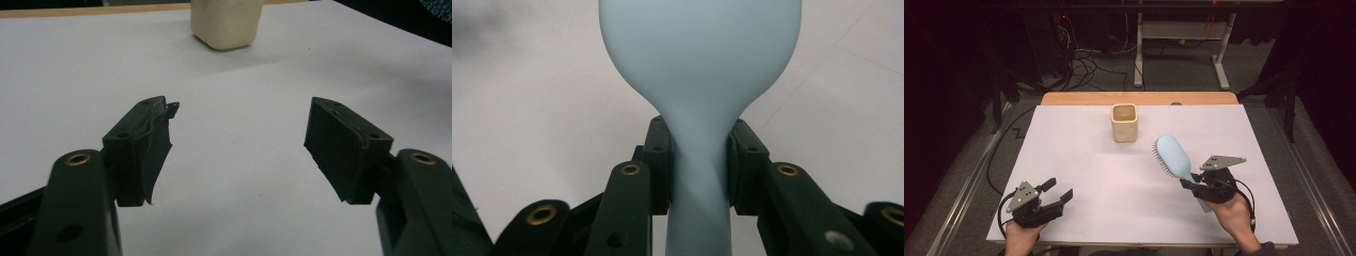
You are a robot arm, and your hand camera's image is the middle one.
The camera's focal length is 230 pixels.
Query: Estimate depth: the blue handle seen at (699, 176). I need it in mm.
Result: 87 mm
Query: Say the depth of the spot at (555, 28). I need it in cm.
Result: 29.3 cm
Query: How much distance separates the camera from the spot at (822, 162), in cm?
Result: 18.1 cm
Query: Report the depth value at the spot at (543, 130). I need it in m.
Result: 0.218 m
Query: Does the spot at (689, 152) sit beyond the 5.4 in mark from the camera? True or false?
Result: false
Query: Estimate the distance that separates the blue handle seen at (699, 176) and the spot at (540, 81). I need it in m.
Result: 0.236 m
